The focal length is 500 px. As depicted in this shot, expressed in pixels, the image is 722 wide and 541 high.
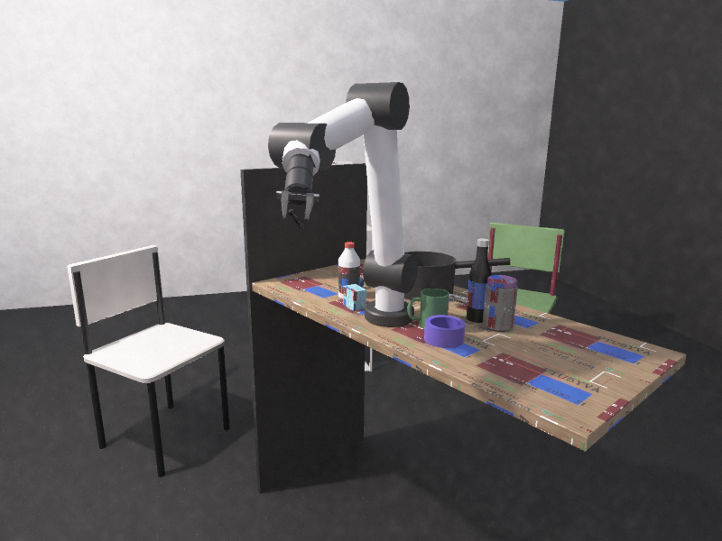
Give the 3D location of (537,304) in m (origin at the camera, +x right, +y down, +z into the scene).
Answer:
(0.979, 0.188, 2.763)

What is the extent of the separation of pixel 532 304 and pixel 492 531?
4.319ft

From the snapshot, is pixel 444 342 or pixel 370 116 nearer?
pixel 370 116

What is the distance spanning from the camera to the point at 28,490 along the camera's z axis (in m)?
1.97

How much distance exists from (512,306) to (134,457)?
178.0 centimetres

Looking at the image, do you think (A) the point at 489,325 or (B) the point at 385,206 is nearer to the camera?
(B) the point at 385,206

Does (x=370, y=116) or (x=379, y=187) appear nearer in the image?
(x=370, y=116)

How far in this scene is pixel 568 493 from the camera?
1.98 m

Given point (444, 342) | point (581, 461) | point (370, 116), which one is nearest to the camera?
point (370, 116)

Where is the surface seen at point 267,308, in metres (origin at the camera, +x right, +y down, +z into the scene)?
(-0.336, 0.138, 1.793)

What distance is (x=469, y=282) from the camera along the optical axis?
1.39 m

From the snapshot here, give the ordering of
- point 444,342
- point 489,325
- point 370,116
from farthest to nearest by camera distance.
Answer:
point 489,325, point 444,342, point 370,116

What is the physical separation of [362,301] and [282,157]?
52.7 cm

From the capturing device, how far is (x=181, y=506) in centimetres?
189.3

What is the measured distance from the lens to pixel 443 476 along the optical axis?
207.1cm

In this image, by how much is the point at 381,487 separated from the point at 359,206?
1.13 metres

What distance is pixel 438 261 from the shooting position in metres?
1.70

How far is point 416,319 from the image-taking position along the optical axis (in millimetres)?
1353

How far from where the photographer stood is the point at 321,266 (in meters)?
1.92

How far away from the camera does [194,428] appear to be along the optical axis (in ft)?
7.80

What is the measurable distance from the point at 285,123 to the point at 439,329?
609 mm

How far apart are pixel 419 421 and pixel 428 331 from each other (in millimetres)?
1352

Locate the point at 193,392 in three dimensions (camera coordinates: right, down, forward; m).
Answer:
(-0.907, 0.663, 2.699)
